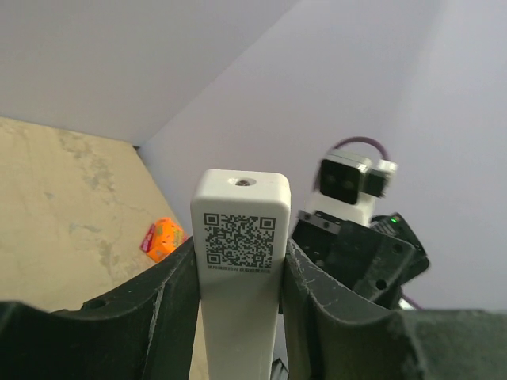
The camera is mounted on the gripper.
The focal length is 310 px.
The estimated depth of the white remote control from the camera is 11 centimeters.
